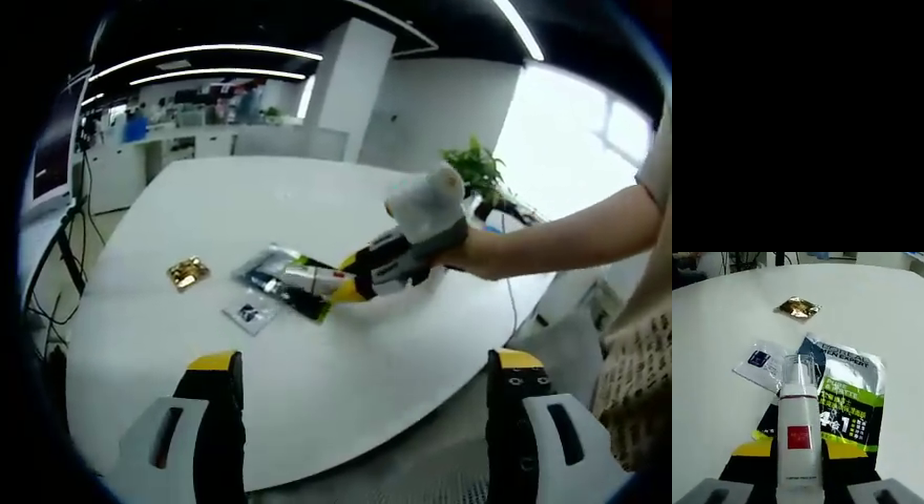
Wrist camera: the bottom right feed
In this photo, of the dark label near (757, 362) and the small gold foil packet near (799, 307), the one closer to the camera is the dark label.
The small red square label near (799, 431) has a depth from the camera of ten centimetres.
